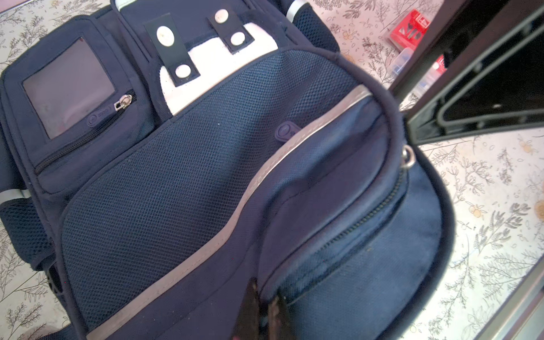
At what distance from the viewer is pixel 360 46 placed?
1.001 feet

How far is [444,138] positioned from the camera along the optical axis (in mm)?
89

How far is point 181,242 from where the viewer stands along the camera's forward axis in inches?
5.42

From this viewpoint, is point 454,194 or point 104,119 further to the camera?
point 454,194

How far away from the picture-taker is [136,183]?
15.0 centimetres

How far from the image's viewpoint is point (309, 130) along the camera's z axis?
0.099 m

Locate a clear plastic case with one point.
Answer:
(401, 60)

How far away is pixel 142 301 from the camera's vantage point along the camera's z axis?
0.425ft

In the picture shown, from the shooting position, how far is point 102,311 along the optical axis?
12.9 cm

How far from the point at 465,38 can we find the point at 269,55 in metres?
0.111

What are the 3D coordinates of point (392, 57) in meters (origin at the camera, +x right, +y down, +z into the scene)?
(0.207, -0.182, 0.306)

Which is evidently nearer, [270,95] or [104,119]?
[270,95]

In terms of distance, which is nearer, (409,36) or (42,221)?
(42,221)

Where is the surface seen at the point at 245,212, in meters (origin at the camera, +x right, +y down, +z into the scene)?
(-0.011, 0.019, 0.113)

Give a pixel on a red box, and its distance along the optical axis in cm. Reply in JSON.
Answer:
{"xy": [410, 30], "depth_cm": 30.7}

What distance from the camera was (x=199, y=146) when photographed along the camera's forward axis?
0.149 meters

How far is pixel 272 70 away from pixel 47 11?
1.266ft

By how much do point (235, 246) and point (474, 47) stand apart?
0.465 feet

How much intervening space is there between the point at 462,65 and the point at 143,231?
0.660 feet

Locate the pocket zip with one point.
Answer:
(368, 218)
